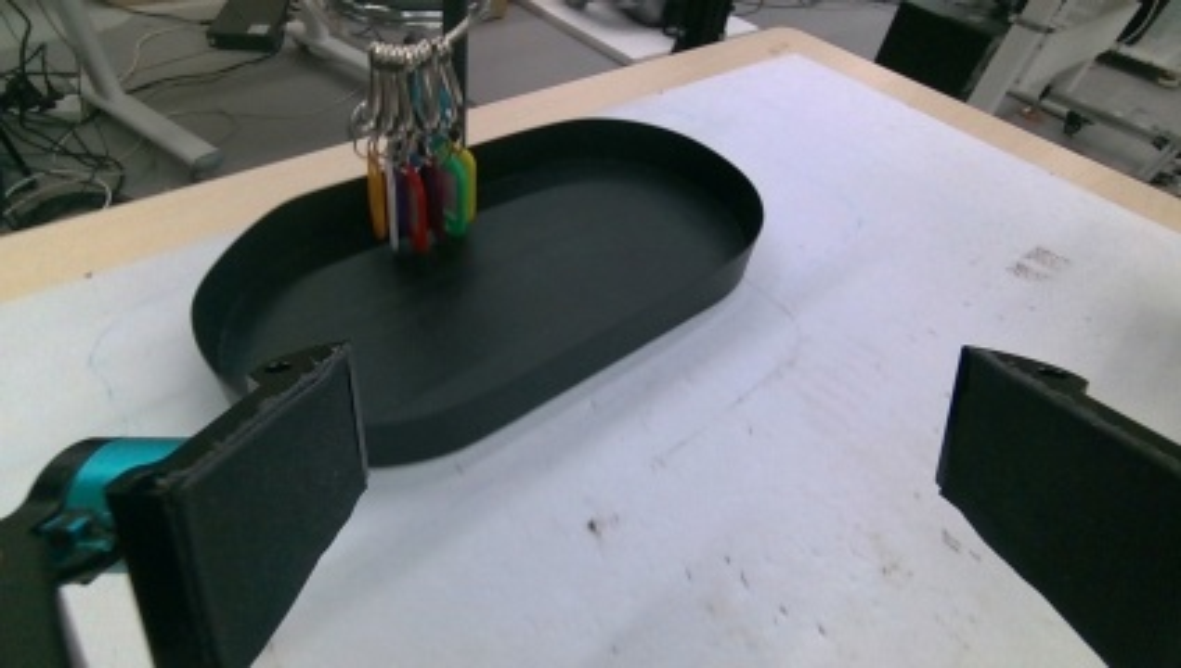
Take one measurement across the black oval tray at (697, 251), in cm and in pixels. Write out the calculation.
Physical size ≈ 28.4 cm
Edge pixels: (215, 370), (761, 214)
Apparent size = √((761 - 215)² + (370 - 214)²) = 568 px
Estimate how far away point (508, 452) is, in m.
0.248
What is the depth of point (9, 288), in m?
0.293
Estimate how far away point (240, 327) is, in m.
0.271
